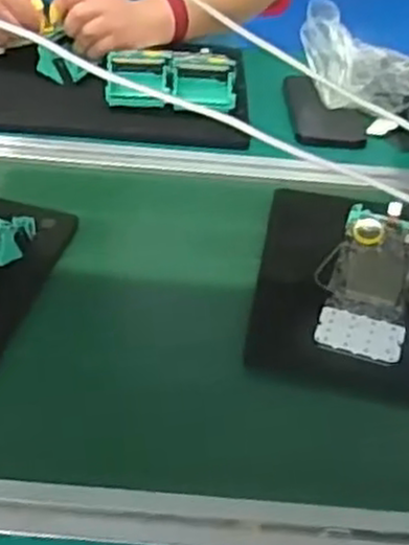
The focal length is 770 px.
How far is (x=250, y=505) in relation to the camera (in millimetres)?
510

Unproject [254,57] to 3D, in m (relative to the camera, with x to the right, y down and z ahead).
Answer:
(0.066, -0.286, 1.082)

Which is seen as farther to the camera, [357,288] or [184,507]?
[357,288]

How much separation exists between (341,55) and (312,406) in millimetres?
476

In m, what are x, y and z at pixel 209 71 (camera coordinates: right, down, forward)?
(0.005, -0.225, 0.908)

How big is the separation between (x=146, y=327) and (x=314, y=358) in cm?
13.9

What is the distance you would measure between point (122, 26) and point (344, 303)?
49.6 cm

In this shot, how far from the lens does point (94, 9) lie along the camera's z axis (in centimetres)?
93.6

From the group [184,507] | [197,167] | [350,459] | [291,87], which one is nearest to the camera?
[184,507]

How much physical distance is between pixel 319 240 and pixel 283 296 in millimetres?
76

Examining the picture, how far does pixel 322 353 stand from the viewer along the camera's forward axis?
2.018 ft

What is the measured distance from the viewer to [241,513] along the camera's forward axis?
0.50 m

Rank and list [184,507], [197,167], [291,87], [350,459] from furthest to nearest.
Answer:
[291,87] → [197,167] → [350,459] → [184,507]

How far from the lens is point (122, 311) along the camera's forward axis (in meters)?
0.66

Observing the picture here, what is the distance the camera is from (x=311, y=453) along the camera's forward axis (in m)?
0.59

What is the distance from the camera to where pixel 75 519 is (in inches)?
19.32

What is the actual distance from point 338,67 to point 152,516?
61.4 cm

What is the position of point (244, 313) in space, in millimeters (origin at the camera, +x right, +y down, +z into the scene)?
(33, 35, 655)

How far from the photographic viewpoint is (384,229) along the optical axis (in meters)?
0.68

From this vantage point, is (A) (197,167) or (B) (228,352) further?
(A) (197,167)

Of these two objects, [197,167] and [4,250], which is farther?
[197,167]

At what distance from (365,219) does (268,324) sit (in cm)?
12.9

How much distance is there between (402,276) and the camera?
2.141 ft
